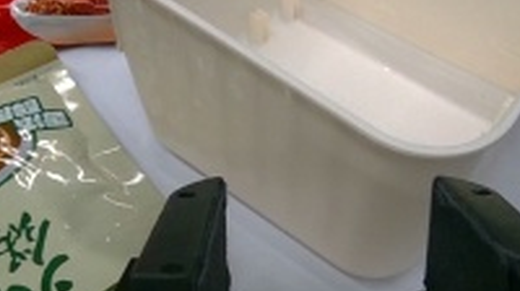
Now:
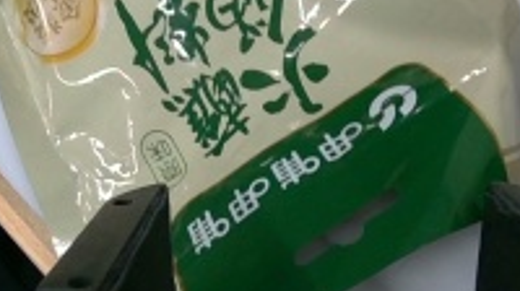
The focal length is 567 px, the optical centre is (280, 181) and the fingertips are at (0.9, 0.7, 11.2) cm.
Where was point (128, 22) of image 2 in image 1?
out of view
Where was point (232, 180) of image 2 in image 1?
out of view
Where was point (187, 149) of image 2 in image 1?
out of view
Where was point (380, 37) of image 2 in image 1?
[113, 262]
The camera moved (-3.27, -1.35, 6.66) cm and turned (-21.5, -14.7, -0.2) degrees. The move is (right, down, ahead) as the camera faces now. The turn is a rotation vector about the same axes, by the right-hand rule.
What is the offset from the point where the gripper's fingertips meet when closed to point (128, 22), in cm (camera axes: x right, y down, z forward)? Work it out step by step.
Same point in image 1: out of view, so can't triangulate
Depth by eye ≈ 15.7 cm
Right of the camera = (x − centre x) × depth ÷ focal length = (128 − 280) × 15.7 ÷ 567 = -4.2 cm
Down from the camera = (y − centre y) × depth ÷ focal length = (22 − 181) × 15.7 ÷ 567 = -4.4 cm
From the fingertips = (right, down, depth) − fingertips = (-4.2, -4.4, 15.7) − (0.9, 0.7, 11.2) = (-5.1, -5.1, 4.5) cm
Between the fingers? no
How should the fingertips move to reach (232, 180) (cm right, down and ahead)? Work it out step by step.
Same point in image 1: out of view, so can't triangulate
Depth by eye ≈ 14.0 cm
Right of the camera = (x − centre x) × depth ÷ focal length = (232 − 280) × 14.0 ÷ 567 = -1.2 cm
Down from the camera = (y − centre y) × depth ÷ focal length = (180 − 181) × 14.0 ÷ 567 = 0.0 cm
From the fingertips = (right, down, depth) − fingertips = (-1.2, 0.0, 14.0) − (0.9, 0.7, 11.2) = (-2.1, -0.7, 2.8) cm
Between the fingers? no
